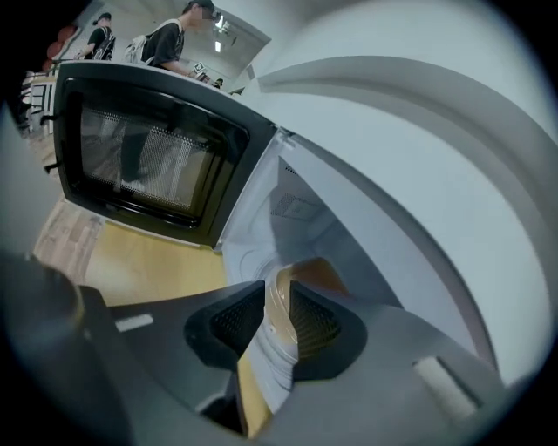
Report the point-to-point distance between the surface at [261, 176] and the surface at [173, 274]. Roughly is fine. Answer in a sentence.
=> The actual distance between the surface at [261, 176] and the surface at [173, 274] is close to 216 mm.
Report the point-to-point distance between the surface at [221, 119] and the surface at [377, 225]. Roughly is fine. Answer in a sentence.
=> The actual distance between the surface at [221, 119] and the surface at [377, 225] is close to 162 mm.
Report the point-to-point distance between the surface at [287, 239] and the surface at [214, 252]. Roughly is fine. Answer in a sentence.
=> The actual distance between the surface at [287, 239] and the surface at [214, 252] is close to 172 mm.
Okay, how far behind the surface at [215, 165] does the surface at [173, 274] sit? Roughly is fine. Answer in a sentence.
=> With the surface at [215, 165] set to zero depth, the surface at [173, 274] sits at 27 mm.
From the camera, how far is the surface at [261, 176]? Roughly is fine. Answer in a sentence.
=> In camera coordinates, the surface at [261, 176] has a depth of 163 mm.
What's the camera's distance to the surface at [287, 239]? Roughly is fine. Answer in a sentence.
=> Seen from the camera, the surface at [287, 239] lies at a depth of 325 mm.
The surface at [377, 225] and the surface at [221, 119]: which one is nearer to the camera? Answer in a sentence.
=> Between the surface at [377, 225] and the surface at [221, 119], the lens is nearest to the surface at [377, 225].
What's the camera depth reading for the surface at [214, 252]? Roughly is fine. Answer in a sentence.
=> By my estimate, the surface at [214, 252] is 247 mm from the camera.
